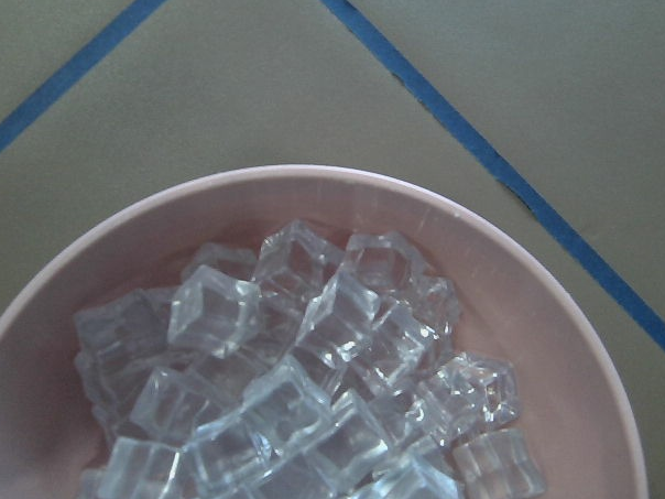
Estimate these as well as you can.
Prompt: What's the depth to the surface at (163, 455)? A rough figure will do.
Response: about 18 centimeters

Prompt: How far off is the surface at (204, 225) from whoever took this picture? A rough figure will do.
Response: about 17 centimeters

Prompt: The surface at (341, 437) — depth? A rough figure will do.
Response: about 18 centimeters

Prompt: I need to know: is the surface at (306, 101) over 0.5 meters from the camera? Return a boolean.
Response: false

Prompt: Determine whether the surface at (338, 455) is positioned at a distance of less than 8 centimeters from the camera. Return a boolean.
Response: false

